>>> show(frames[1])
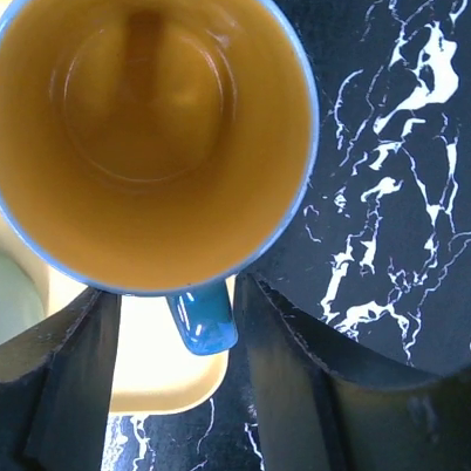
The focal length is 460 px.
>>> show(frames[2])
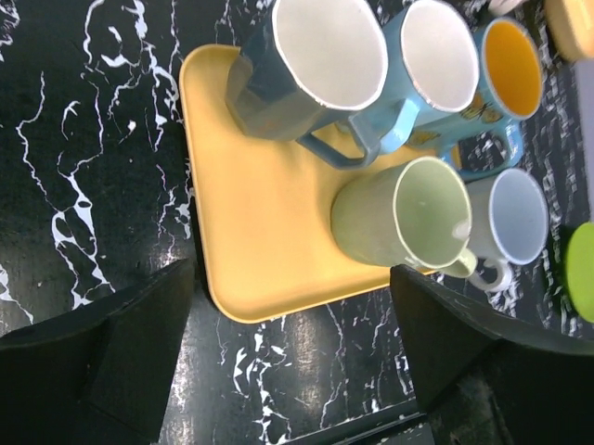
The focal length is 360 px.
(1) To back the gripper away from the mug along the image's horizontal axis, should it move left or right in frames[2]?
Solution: left
